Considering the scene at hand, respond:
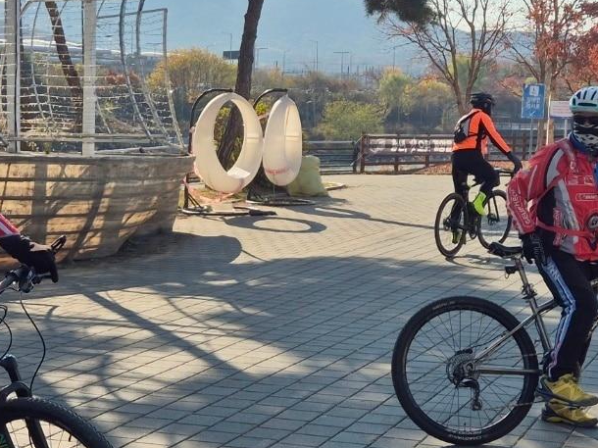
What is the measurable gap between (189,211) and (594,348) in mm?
11118

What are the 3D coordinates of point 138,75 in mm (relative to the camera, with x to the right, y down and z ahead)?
(-1724, -1593, 13228)

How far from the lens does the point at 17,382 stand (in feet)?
12.3

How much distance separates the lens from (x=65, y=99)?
43.3 feet

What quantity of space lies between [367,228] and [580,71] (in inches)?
1041

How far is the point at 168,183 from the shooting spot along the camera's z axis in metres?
14.2

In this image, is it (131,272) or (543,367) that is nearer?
(543,367)

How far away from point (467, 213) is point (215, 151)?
605 cm

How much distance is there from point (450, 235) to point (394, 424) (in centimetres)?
744

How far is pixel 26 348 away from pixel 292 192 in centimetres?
1384

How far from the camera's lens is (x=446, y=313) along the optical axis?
5.91 m

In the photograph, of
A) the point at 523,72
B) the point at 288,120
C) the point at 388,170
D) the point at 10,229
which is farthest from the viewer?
the point at 523,72

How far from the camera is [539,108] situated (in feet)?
94.4

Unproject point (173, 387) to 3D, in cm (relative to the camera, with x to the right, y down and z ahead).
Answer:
(-71, 92, 707)

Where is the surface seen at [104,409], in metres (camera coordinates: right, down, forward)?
(-1.02, 0.97, 6.52)

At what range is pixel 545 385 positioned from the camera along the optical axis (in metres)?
6.09

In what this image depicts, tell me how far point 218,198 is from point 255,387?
13.9 metres

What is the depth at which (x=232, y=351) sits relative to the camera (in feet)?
26.8

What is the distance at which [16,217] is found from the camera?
11.6 metres

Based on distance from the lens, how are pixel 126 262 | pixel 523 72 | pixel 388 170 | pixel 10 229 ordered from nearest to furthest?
pixel 10 229 < pixel 126 262 < pixel 388 170 < pixel 523 72

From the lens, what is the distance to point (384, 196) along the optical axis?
911 inches

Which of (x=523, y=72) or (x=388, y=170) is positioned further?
(x=523, y=72)
